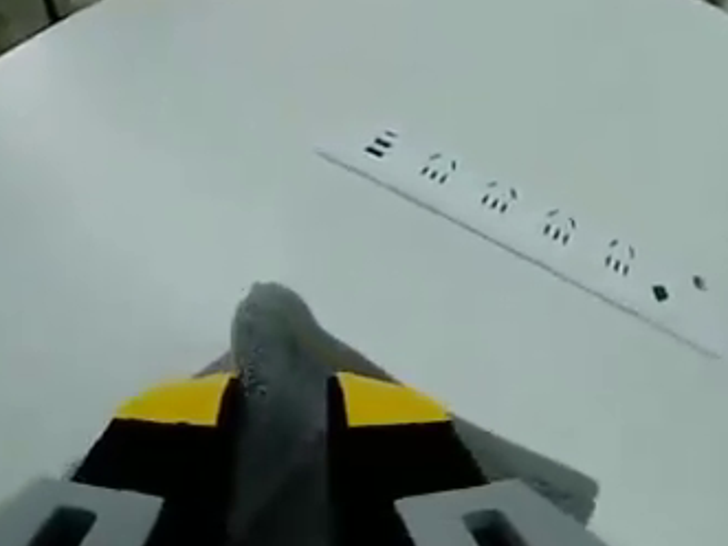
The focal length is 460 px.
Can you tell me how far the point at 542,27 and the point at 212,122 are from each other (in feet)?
1.113

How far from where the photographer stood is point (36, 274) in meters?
0.232

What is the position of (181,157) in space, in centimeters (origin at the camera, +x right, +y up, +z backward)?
(-12.4, 7.7, -29.2)

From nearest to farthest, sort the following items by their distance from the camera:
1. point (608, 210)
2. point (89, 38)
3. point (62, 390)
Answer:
1. point (62, 390)
2. point (608, 210)
3. point (89, 38)

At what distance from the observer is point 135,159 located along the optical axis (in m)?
0.290

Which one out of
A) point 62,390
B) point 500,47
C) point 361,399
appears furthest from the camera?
point 500,47

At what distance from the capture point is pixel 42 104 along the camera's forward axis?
332 mm

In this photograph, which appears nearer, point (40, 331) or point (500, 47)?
point (40, 331)

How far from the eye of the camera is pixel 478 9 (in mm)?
421

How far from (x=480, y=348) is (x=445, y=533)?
157 mm

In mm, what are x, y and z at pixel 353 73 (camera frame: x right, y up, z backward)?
(-5, 157, -347)

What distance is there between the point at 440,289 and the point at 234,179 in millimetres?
144

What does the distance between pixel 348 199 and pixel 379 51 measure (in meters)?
0.177

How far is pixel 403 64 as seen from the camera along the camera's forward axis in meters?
0.356

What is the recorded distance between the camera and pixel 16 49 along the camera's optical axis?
0.409m

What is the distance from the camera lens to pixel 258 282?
0.776ft

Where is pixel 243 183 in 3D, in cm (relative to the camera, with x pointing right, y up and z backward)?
(-7.5, 5.5, -27.7)

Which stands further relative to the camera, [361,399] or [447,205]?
[447,205]

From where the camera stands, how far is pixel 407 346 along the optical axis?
0.721 feet

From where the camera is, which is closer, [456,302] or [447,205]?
[456,302]

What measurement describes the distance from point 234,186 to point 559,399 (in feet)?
0.728

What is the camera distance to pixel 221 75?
348 millimetres

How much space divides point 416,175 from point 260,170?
9.9 centimetres
